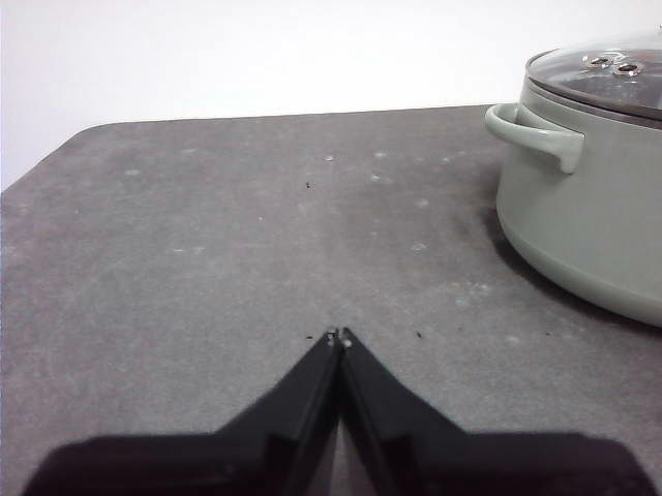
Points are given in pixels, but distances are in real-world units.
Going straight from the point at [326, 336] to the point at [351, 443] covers 2.7 cm.
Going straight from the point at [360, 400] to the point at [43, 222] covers 47.1 cm.
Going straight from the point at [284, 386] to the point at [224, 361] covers 21.1 cm.
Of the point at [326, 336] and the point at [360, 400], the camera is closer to the point at [360, 400].
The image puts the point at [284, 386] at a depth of 9.5 cm.
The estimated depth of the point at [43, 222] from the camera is 45.7 cm.
